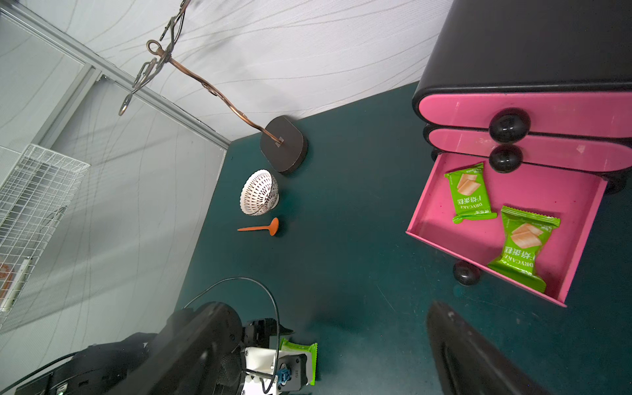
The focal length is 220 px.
Give the distance from the end effector fingertips to the pulled-out pink bottom drawer at pixel (547, 195).
A. 35.2 cm
B. 16.4 cm
C. 11.2 cm
D. 24.0 cm
A.

